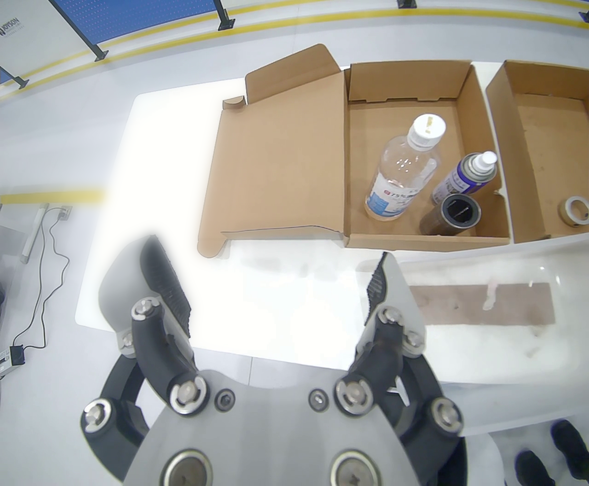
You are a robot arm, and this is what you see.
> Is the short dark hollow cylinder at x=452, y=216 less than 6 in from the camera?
no
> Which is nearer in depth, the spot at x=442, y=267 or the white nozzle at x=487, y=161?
the white nozzle at x=487, y=161
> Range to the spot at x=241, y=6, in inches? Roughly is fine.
72 in
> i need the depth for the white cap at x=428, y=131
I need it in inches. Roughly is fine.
8 in
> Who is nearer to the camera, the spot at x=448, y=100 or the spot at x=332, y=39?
the spot at x=448, y=100
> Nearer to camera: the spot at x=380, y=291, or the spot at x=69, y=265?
the spot at x=380, y=291
